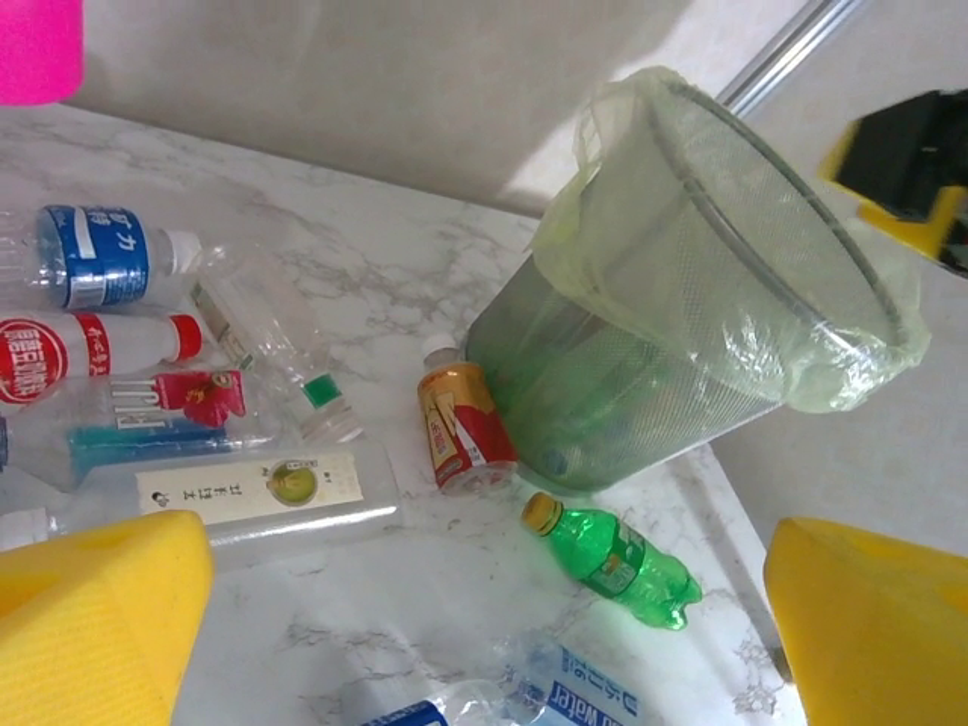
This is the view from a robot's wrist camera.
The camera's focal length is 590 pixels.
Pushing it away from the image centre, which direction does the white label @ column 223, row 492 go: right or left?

left

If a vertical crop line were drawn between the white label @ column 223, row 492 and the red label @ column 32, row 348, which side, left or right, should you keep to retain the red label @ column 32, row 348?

left

